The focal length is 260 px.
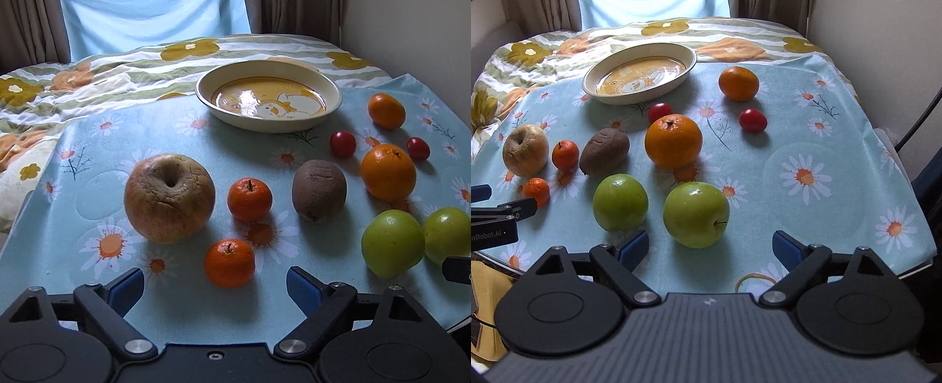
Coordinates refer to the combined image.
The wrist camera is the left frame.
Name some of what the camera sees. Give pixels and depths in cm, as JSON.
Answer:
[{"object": "small mandarin", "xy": [230, 263], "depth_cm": 17.1}, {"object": "kiwi", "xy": [319, 191], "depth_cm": 20.4}, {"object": "daisy-print cloth", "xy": [86, 193], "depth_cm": 25.5}, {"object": "flowered quilt", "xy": [27, 85], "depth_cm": 88.6}, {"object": "wrinkled apple", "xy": [169, 201], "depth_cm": 17.1}]

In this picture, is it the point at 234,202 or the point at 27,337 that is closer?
the point at 27,337

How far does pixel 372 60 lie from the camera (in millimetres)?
1099

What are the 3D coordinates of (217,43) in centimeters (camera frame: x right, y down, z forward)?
(-7.1, -68.1, 105.3)

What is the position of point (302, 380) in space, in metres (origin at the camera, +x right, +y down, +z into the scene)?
(0.016, 0.043, 0.047)

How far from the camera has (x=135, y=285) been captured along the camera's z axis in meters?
0.124

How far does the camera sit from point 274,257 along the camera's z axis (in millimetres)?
202

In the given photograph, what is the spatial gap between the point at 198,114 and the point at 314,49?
39.45 inches

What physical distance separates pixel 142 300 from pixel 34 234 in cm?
13.7

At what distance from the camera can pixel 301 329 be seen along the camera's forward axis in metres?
0.067

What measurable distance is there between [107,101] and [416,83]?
2.993 feet

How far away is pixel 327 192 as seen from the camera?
0.203 meters

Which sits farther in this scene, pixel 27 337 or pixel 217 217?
pixel 217 217

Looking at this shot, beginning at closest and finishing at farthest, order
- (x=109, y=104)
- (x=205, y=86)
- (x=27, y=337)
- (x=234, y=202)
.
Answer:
(x=27, y=337)
(x=234, y=202)
(x=205, y=86)
(x=109, y=104)

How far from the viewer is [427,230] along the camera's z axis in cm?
18.1

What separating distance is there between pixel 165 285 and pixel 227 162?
146 millimetres

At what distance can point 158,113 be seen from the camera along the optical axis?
0.356 meters

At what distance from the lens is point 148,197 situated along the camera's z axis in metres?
0.169
